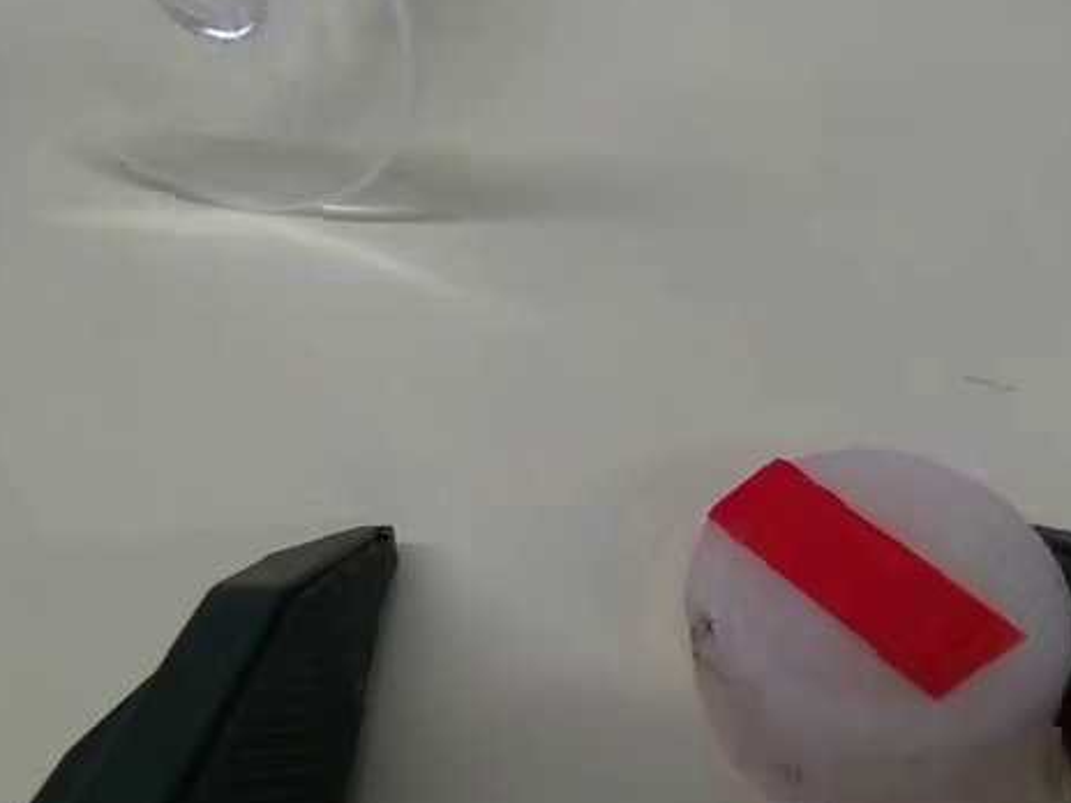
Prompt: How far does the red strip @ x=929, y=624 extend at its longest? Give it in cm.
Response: 2.6cm

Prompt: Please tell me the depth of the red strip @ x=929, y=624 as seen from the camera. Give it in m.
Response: 0.078m

